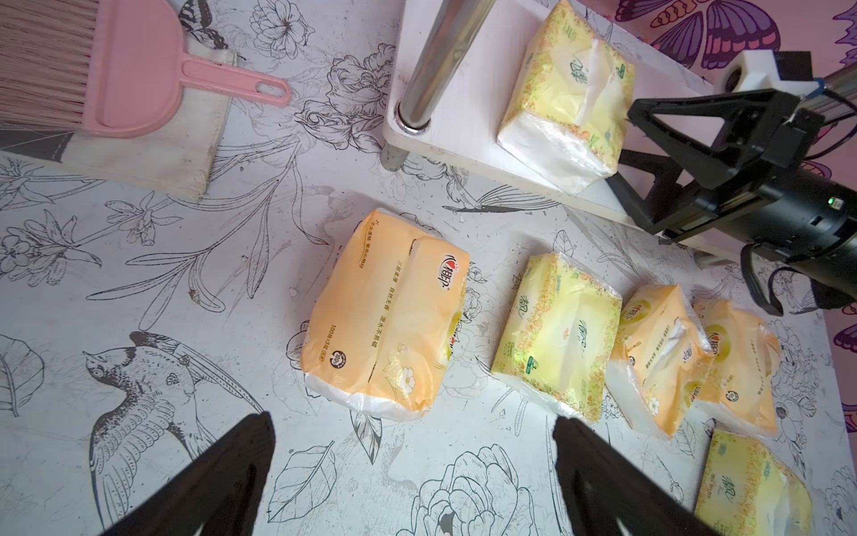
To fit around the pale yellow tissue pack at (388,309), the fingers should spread 4.1 in.
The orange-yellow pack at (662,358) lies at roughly 12.3 in from the camera.
